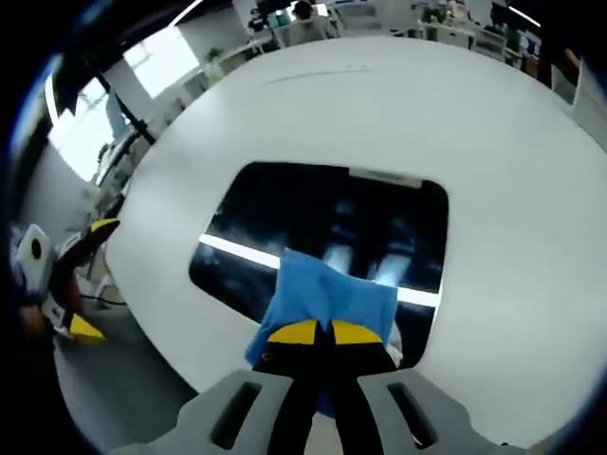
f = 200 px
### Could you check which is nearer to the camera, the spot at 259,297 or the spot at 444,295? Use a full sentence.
Of the spot at 259,297 and the spot at 444,295, the one in front from the camera's view is the spot at 444,295.

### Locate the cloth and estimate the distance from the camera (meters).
327,299, 0.116 m

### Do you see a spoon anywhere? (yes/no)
no

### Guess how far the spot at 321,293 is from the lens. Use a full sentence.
The spot at 321,293 lies at roughly 0.118 m from the camera.

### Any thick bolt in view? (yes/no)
no

